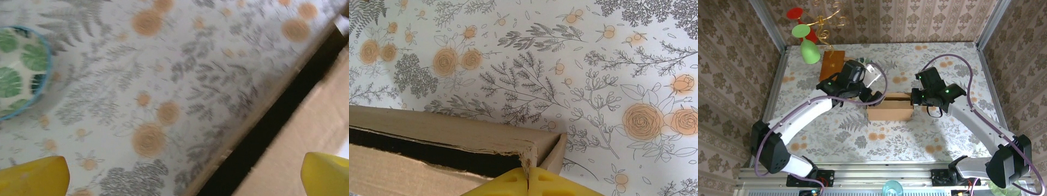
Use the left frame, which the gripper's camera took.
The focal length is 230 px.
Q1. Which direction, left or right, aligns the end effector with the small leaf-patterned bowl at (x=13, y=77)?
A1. Left

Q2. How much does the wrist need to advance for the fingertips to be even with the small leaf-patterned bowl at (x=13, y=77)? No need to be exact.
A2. ~218 mm

